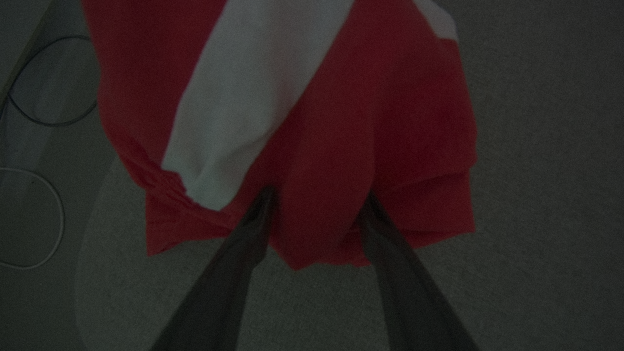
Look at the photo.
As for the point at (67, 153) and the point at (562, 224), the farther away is the point at (67, 153).
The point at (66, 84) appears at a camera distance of 0.507 meters.
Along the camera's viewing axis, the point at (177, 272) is 0.127 meters out.
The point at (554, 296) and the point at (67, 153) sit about 0.723 meters from each other.
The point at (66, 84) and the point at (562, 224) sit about 0.799 meters from each other.
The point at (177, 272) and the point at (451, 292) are 0.140 meters apart.
